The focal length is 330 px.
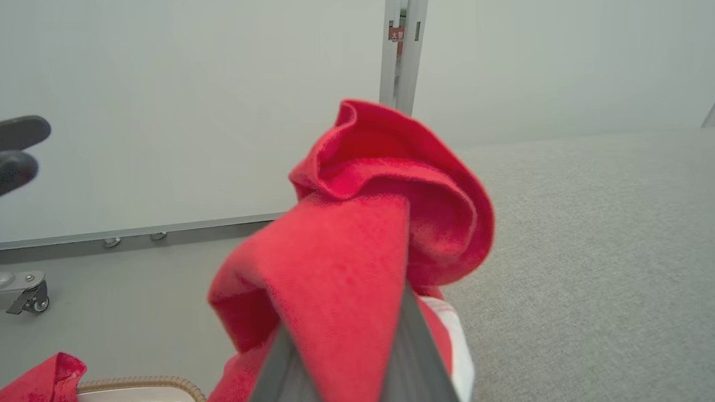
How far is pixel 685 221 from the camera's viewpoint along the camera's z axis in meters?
0.335

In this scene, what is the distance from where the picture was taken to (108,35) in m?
0.505

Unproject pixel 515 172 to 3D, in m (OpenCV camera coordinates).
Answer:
(0.200, -0.037, 0.423)

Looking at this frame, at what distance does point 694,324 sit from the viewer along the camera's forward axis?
0.242 metres

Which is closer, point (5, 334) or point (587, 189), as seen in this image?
point (587, 189)

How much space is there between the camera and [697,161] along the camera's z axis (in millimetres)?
449

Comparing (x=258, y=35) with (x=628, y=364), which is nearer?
(x=628, y=364)

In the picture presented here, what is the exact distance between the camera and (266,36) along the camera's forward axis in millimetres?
571

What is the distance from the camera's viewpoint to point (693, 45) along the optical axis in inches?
30.61

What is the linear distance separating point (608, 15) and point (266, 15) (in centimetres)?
71.0

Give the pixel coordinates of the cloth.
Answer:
(376, 213)

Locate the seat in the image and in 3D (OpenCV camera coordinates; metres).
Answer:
(617, 247), at (0.237, 0.043, 0.307)

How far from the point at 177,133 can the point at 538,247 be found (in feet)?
2.093

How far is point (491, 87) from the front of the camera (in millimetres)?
736

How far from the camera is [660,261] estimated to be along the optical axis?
292mm

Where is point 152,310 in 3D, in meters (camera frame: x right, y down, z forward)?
(-0.411, 0.221, 0.647)

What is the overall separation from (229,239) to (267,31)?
0.505m

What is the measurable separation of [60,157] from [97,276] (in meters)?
0.277

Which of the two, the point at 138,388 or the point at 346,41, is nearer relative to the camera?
the point at 138,388
